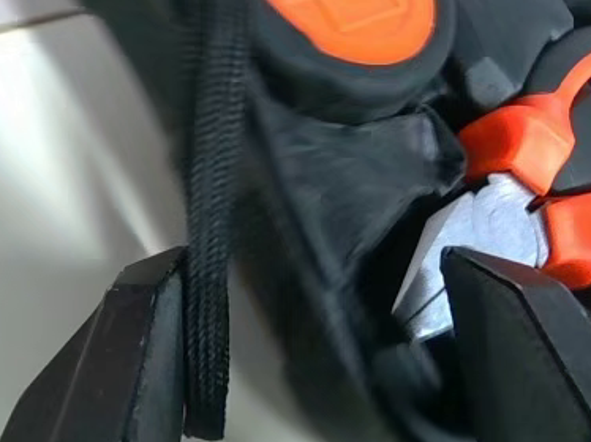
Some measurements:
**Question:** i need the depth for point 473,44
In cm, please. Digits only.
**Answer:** 14.0

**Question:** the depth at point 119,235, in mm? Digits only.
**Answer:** 115

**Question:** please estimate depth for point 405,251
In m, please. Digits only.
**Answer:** 0.111

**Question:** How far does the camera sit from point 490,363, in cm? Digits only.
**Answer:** 8.8

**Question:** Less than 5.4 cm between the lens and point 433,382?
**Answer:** No.

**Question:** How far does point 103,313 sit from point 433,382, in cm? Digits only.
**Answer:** 5.5

